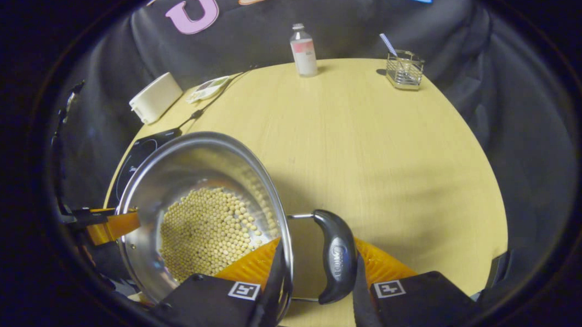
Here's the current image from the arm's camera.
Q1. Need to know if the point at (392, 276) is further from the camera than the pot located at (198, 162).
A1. no

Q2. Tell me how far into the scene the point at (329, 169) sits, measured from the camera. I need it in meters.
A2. 0.270

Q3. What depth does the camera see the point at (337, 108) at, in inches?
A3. 13.9

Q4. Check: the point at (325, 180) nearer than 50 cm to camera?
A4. yes

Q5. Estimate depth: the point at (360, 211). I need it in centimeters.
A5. 21.8

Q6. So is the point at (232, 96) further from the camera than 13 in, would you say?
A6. yes

